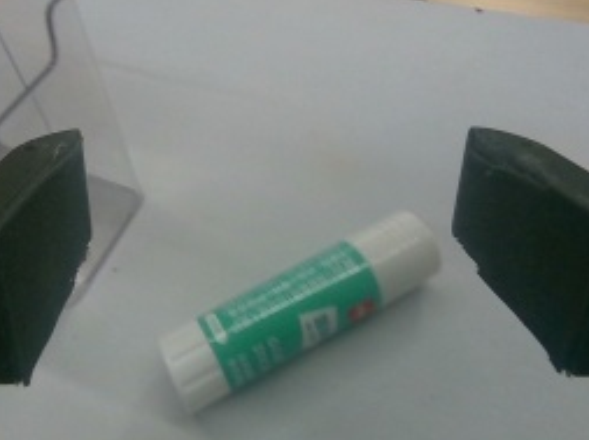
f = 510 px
Looking at the picture, what's the actual width of the green glue stick?
Answer: About 2.5 cm.
Please, the length of the green glue stick?
Answer: About 9.8 cm.
How long would a straight line from the organiser at (12, 71) to the green glue stick at (275, 320) be?
Answer: About 12.1 cm.
How far away from the viewer does the organiser sit?
Answer: About 17.3 cm.
